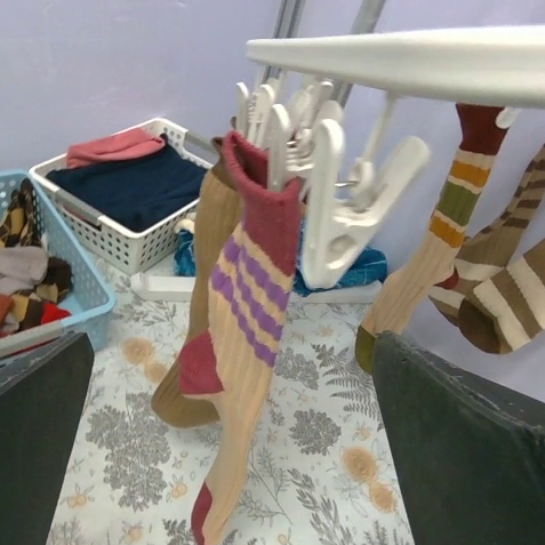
Operator: Which way should the soft tan sock located at (182, 411) slide to reach the farther side edge of the photo, right or left?
Robot: right
Operator: If horizontal pixel positions are counted from the image's right edge, is the soft tan sock located at (182, 411)'s value smaller or larger than the gripper's?
Robot: larger
